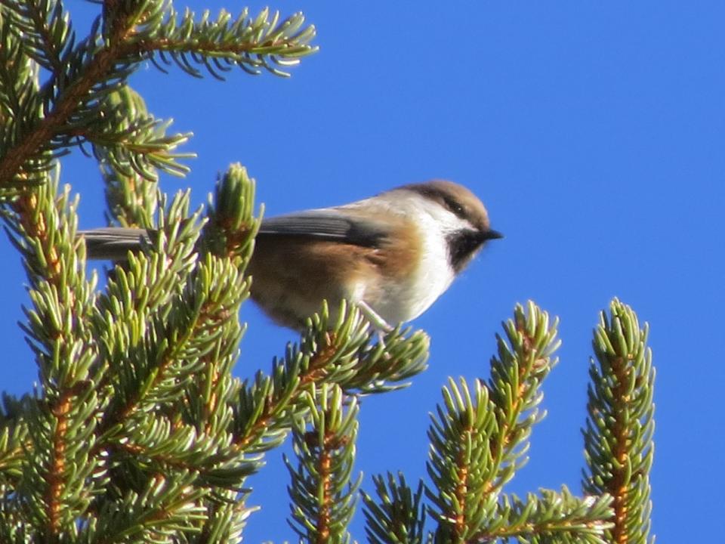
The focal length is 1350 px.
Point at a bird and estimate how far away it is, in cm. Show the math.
Position in the image: (350, 251)
Opposite edges: (91, 258), (501, 236)
Apparent span = √((501 - 91)² + (258 - 236)²) = 411 px
Real span ≈ 12.7 cm
Depth = focal length × real span / apparent span = 1350 × 12.7 / 411 = 41.7 cm
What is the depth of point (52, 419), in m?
0.23
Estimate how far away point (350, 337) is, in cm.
25.8
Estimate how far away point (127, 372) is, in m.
0.24
